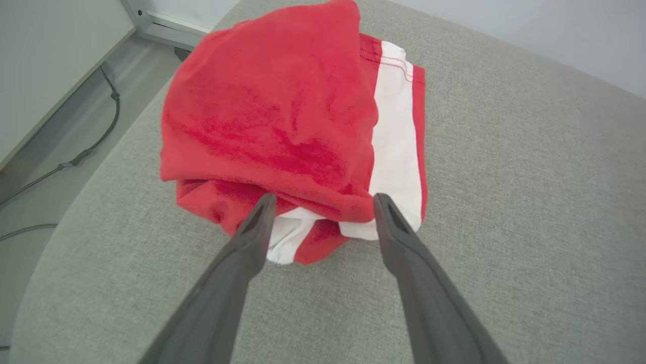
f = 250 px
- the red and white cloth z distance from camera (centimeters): 13.4
